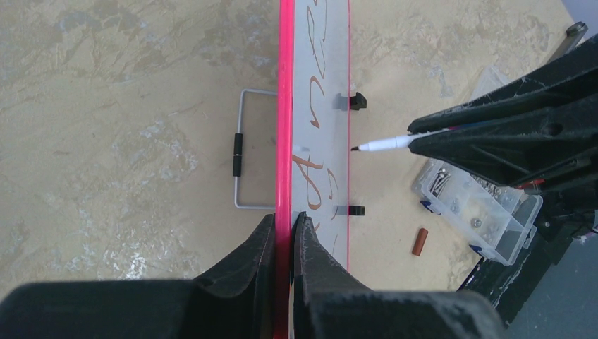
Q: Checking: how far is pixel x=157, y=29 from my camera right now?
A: 36.7 centimetres
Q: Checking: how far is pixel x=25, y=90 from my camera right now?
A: 32.4 centimetres
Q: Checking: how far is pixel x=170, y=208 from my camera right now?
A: 36.1 centimetres
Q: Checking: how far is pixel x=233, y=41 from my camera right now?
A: 39.3 centimetres
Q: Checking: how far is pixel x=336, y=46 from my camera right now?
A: 27.3 centimetres
